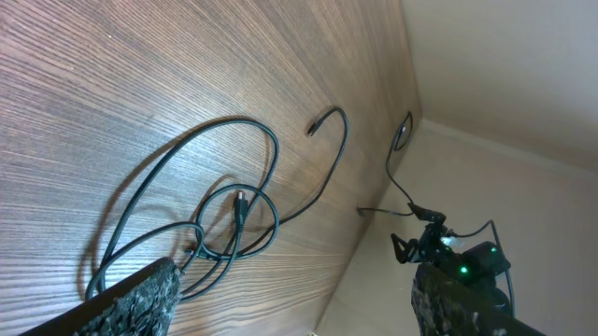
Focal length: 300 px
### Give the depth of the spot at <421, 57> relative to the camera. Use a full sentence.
The depth of the spot at <421, 57> is 26.6 inches.

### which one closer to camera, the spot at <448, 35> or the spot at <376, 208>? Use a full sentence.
In the depth comparison of the spot at <448, 35> and the spot at <376, 208>, the closer one is the spot at <448, 35>.

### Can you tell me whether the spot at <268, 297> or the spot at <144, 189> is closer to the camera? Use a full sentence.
In this photo, of the spot at <268, 297> and the spot at <144, 189>, the one closer to the camera is the spot at <144, 189>.

